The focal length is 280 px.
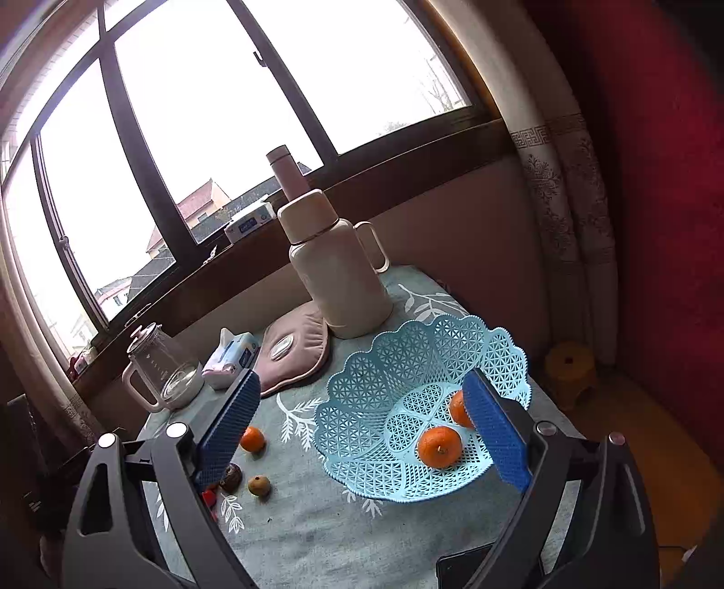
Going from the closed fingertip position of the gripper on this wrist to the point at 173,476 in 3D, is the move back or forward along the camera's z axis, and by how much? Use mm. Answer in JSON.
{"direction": "back", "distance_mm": 81}

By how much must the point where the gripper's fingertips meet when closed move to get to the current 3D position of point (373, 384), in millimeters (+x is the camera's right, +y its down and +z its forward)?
(17, 70, 197)

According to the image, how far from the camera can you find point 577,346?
0.776 m

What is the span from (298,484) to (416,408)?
0.163 meters

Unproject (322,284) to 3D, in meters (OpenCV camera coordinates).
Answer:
(-0.059, -0.021, 0.447)

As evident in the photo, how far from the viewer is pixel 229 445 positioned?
81mm

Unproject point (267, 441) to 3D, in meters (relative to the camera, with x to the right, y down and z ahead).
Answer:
(-0.131, 0.205, 0.344)

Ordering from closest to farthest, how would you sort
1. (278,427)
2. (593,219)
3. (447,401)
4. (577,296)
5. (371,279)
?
(447,401) < (278,427) < (371,279) < (593,219) < (577,296)

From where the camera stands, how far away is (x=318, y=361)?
41.9 cm

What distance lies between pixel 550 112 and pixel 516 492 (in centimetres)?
81.1

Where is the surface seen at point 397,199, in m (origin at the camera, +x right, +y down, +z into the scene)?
(0.097, -0.249, 0.675)

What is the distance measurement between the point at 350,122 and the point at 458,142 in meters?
0.317

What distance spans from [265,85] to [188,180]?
1.243 ft

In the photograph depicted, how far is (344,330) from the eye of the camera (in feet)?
1.562

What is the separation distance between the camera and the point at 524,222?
0.752m

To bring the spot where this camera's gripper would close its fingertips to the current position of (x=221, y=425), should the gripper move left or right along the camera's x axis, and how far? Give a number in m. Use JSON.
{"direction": "left", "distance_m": 0.047}

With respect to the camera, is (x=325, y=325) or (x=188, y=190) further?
(x=188, y=190)

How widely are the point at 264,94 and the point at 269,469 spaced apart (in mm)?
919

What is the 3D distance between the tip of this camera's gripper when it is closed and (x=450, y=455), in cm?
14.3

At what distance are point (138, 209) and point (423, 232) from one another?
3.069 feet

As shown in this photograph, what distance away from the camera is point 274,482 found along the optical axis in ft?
0.902

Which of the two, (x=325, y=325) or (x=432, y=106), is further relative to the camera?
(x=432, y=106)

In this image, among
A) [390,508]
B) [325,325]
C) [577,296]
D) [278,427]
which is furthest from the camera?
[577,296]

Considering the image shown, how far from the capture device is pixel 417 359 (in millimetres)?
331

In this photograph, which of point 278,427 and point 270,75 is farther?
point 270,75

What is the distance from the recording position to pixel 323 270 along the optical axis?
43.5 cm

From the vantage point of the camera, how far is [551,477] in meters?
0.047
